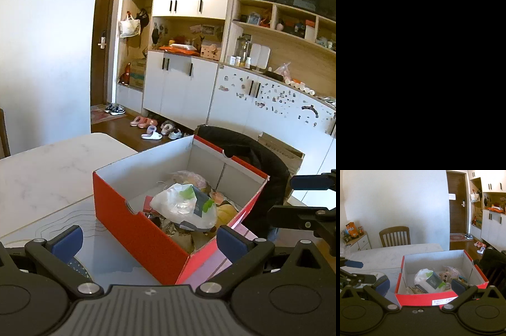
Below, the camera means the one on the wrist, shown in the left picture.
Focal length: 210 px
**I'd like to know the distance between the red shoebox at [138, 236] and the pale marble table at [13, 181].**
approx. 0.364 meters

**Looking at this photo, what's the depth of the red shoebox at [138, 236]?**
approx. 0.286 meters

**I'm wondering how far the grey mat at [85, 214] is from the white plastic bag at [180, 203].**
approx. 0.195 meters

**If I'm looking through this camera, how far away is the pale marble table at [13, 181]?**
approx. 0.408 meters

**Say which is nearer to the lens: the grey mat at [85, 214] or the white plastic bag at [180, 203].**
the white plastic bag

**Estimate the extra distance from the camera to the surface at [122, 18] compared with the surface at [261, 24].**
approx. 0.891 meters

**Are the camera and the surface at [263, 34] separated by more than 0.8 meters? (yes/no)**
yes

